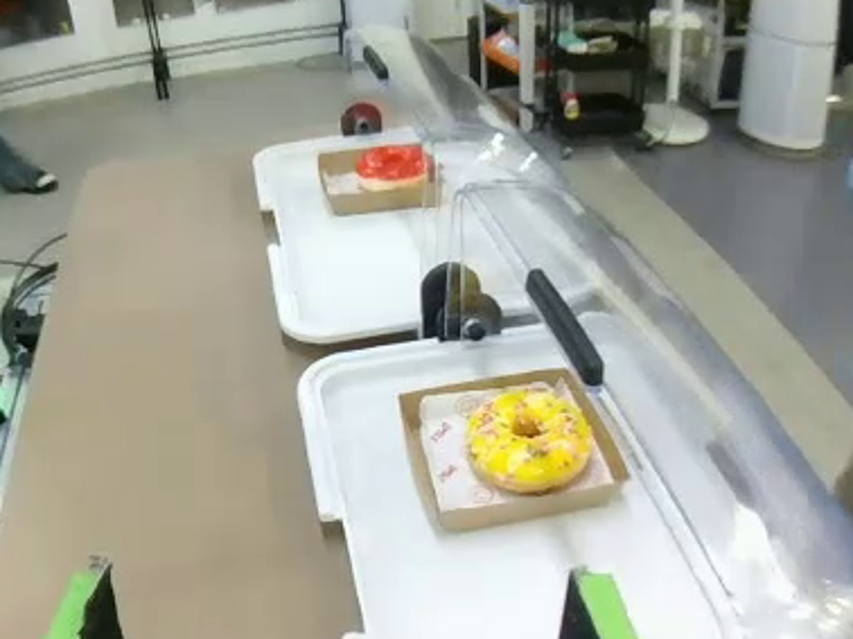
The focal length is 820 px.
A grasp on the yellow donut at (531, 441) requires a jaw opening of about 9.0cm.
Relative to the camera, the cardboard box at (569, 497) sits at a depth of 54.8cm.
